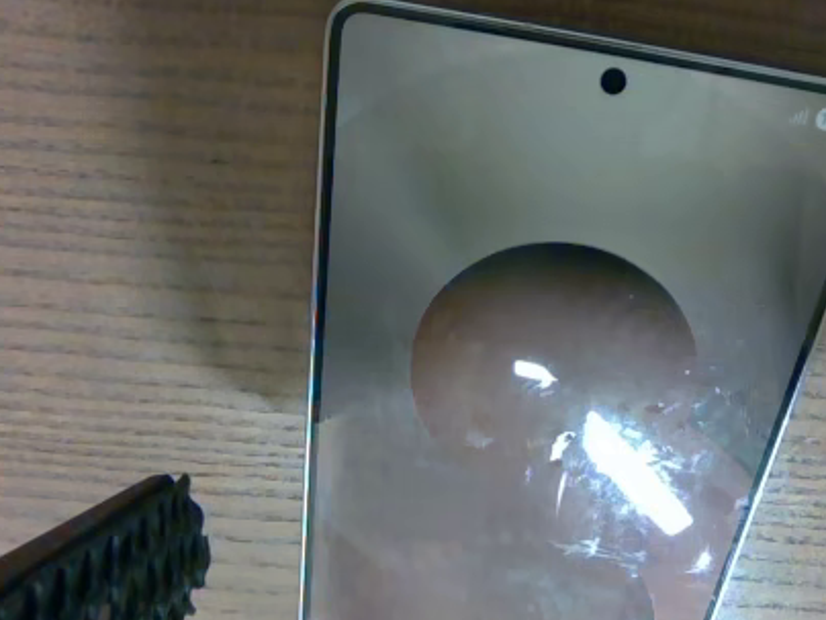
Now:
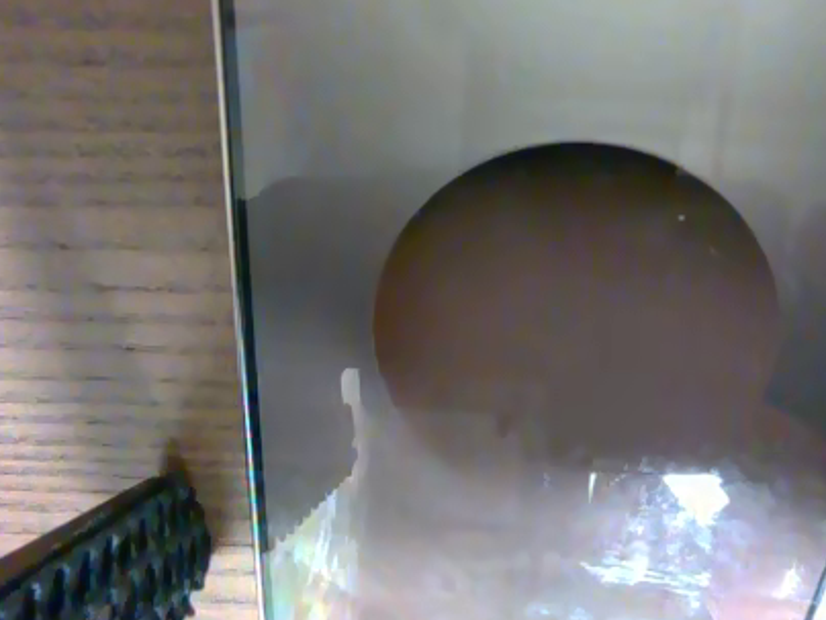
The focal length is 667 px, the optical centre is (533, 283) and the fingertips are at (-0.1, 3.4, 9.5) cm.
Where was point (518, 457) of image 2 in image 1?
[506, 458]
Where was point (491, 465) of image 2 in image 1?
[485, 464]
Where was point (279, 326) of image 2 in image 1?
[340, 361]
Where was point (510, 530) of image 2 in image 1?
[497, 514]
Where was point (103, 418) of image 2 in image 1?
[191, 416]
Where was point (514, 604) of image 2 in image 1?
[495, 573]
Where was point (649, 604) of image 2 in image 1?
[599, 574]
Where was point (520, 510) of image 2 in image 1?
[506, 499]
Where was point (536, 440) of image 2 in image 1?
[521, 446]
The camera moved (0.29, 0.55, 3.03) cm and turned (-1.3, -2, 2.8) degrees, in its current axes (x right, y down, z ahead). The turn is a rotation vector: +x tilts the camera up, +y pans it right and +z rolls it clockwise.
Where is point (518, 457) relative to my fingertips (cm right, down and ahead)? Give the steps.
Same point in image 1: (506, 458)
Lens distortion: small
Without the rotation = (506, 458) rotated by (1.3, 2, -2.8) degrees = (538, 442)
Shift in x = 538 − 518 = 20 px
Pixels from centre = 538 − 533 = 5 px
Depth = (focal length × move right − pixels from centre × move ahead) ÷ shift = (667 × 0.29 − 5 × 3.03) ÷ 20 = (193.43 − 15.15) ÷ 20 = 178.28 ÷ 20 = 8.9 cm
Right of the camera = (x − centre x) × depth ÷ focal length = (518 − 533) × 8.9 ÷ 667 = -0.2 cm
Down from the camera = (y − centre y) × depth ÷ focal length = (457 − 283) × 8.9 ÷ 667 = 2.3 cm
From the fingertips = (right, down, depth) − fingertips = (-0.2, 2.3, 8.9) − (-0.1, 3.4, 9.5) = (-0.1, -1.1, -0.6) cm
Between the fingers? maybe
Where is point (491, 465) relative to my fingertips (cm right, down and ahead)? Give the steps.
Same point in image 1: (485, 464)
Lens distortion: small
Without the rotation = (485, 464) rotated by (1.3, 2, -2.8) degrees = (517, 449)
Shift in x = 517 − 491 = 26 px
Pixels from centre = 517 − 533 = -16 px
Depth = (focal length × move right − pixels from centre × move ahead) ÷ shift = (667 × 0.29 − (-16) × 3.03) ÷ 26 = (193.43 − (-48.48)) ÷ 26 = 241.91 ÷ 26 = 9.3 cm
Right of the camera = (x − centre x) × depth ÷ focal length = (491 − 533) × 9.3 ÷ 667 = -0.6 cm
Down from the camera = (y − centre y) × depth ÷ focal length = (465 − 283) × 9.3 ÷ 667 = 2.5 cm
From the fingertips = (right, down, depth) − fingertips = (-0.6, 2.5, 9.3) − (-0.1, 3.4, 9.5) = (-0.5, -0.9, -0.2) cm
Between the fingers? yes
